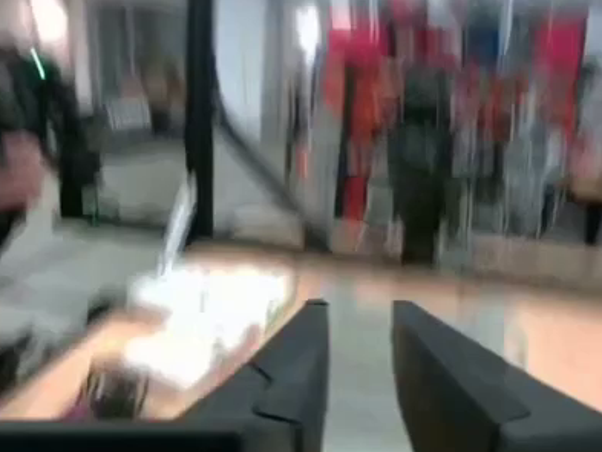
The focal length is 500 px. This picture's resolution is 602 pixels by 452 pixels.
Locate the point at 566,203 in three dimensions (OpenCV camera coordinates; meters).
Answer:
(1.214, -0.105, 2.241)

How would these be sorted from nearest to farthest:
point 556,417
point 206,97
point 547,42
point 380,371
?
point 556,417, point 380,371, point 206,97, point 547,42

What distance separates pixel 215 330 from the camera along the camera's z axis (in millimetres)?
536

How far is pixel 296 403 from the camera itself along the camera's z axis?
0.064 meters

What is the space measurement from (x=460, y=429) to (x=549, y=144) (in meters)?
2.433

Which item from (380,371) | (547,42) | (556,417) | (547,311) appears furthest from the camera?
(547,42)

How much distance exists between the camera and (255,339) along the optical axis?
54.9 cm

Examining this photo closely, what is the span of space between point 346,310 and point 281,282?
147 millimetres

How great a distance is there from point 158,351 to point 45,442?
488 mm

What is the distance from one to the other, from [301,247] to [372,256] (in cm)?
11.5

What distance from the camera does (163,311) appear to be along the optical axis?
59.4cm

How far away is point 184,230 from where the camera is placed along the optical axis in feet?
2.613

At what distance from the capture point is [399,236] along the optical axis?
2.722ft

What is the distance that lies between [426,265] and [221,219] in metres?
0.361

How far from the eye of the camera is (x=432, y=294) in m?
0.673

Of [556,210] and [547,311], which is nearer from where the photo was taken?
[547,311]

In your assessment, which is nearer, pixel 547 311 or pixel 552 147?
pixel 547 311

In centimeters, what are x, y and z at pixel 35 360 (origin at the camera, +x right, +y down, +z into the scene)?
(-26.3, 13.4, 49.0)

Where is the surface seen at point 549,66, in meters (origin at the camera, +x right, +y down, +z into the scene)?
(1.116, -0.717, 2.209)

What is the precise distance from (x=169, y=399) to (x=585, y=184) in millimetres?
2255

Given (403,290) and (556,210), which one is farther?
(556,210)

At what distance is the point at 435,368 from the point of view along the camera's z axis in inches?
2.98

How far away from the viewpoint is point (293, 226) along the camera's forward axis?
871mm
